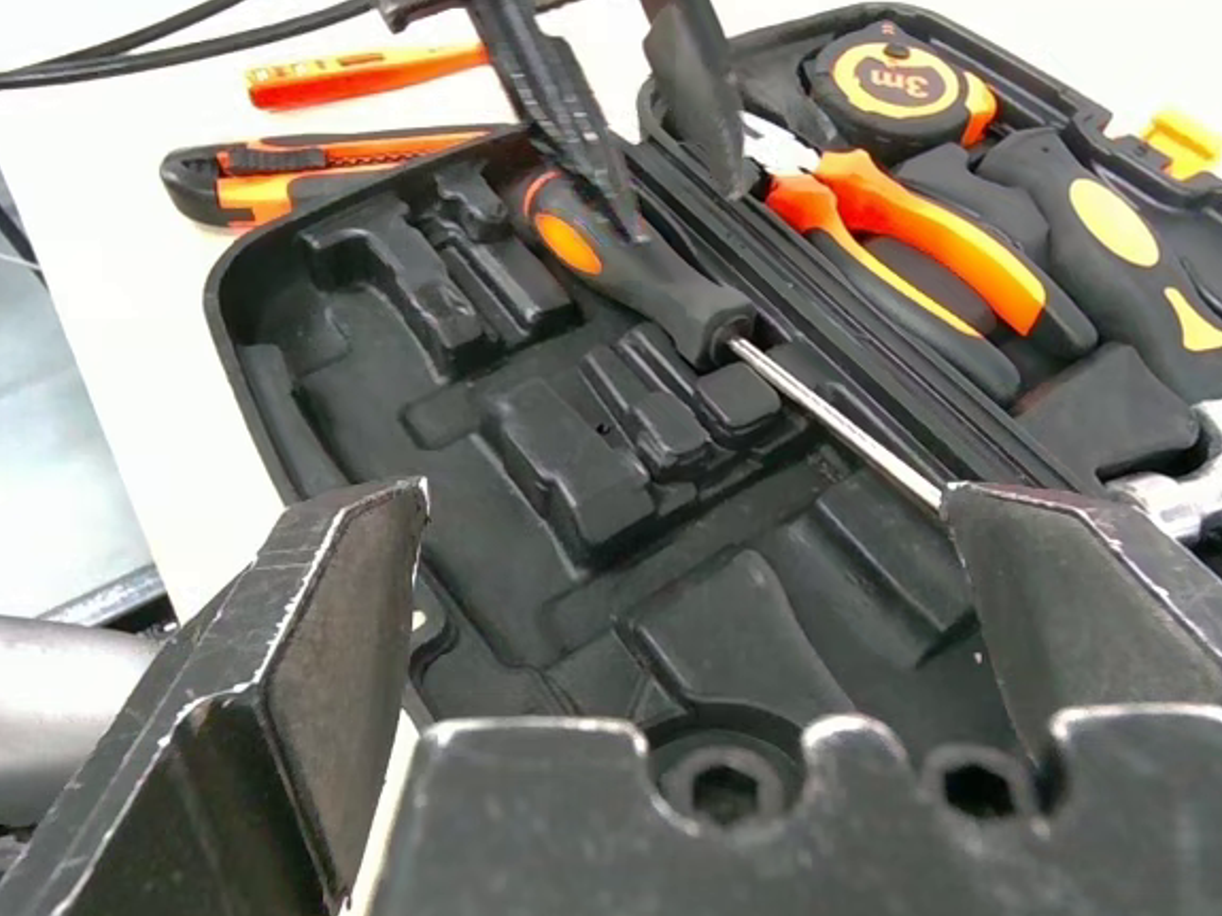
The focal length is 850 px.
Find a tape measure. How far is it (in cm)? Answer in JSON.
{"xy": [893, 100], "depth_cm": 29.0}
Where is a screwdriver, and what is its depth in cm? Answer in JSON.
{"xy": [706, 315], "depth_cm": 23.2}
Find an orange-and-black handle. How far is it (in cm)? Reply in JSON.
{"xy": [1106, 256], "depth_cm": 24.8}
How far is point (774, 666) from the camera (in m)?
0.18
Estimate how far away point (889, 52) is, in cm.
30.3
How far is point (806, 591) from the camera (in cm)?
20.7
